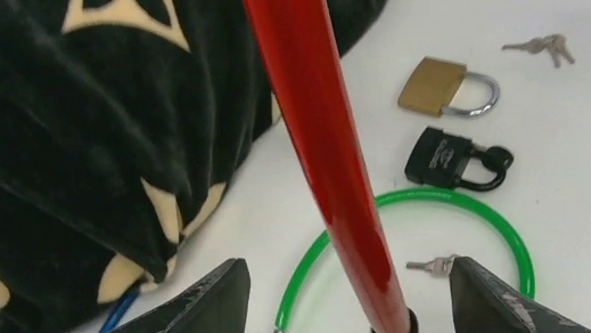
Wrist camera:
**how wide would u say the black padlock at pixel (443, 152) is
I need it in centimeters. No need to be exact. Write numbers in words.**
five centimetres

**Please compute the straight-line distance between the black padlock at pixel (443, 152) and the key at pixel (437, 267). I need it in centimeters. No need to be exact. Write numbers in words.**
eleven centimetres

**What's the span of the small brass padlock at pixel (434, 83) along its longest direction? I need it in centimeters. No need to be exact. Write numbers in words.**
ten centimetres

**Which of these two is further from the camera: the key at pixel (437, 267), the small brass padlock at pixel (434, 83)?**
the small brass padlock

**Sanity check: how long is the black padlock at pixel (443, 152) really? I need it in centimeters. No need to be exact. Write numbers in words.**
nine centimetres

